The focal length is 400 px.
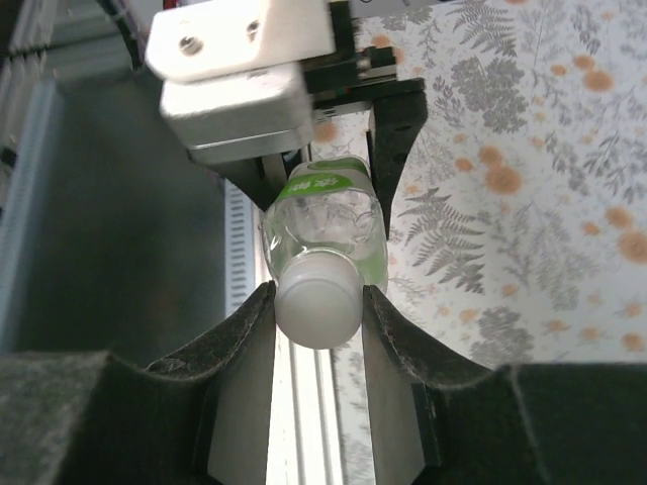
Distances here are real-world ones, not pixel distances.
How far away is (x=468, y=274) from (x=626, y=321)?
17.6cm

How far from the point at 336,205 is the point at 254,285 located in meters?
0.36

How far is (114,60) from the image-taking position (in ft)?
2.48

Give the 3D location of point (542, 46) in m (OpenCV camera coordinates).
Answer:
(0.339, -0.303, 0.615)

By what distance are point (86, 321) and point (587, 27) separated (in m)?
0.87

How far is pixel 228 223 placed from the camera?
571mm

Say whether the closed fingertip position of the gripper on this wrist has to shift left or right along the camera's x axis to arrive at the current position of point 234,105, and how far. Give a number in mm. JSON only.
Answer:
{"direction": "left", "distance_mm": 23}

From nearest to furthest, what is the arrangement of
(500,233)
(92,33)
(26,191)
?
1. (500,233)
2. (26,191)
3. (92,33)

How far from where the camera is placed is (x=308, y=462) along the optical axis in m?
0.43

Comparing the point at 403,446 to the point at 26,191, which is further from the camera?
the point at 26,191

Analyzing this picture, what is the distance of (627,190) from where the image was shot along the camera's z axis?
502 mm

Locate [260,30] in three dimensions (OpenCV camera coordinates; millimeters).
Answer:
(-17, -55, 102)

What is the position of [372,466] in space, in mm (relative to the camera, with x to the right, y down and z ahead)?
(50, 242, 423)

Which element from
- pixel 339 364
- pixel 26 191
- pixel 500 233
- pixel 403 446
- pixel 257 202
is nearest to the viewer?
pixel 403 446

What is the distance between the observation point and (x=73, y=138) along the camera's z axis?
2.255 feet

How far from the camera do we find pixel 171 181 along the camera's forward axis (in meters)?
0.62

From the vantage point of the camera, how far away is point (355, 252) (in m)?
0.18

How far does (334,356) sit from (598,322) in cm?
30.4

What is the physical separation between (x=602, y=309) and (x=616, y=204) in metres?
0.14

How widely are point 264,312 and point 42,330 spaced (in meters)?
0.58

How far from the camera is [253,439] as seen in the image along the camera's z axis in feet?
0.31

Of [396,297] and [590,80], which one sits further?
[590,80]

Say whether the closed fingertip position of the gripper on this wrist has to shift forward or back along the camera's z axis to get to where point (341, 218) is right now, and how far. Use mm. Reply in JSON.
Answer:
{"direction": "forward", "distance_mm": 37}

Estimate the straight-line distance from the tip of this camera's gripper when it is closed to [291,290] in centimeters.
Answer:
1.5

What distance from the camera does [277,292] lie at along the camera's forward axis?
5.58 inches

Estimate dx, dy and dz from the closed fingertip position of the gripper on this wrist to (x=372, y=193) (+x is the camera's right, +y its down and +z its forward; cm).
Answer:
(2.5, -4.3, 5.0)

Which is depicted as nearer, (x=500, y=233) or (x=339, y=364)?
(x=339, y=364)
